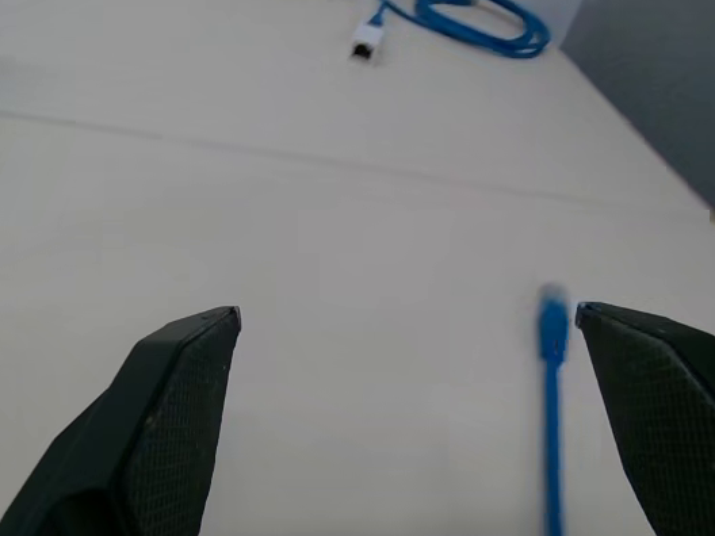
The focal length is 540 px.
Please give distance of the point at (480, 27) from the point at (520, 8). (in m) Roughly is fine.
0.06

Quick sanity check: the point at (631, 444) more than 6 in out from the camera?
no

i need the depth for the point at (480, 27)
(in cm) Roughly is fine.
57

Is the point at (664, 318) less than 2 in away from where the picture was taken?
no

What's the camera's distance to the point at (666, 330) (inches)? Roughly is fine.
3

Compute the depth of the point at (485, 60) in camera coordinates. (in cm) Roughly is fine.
50

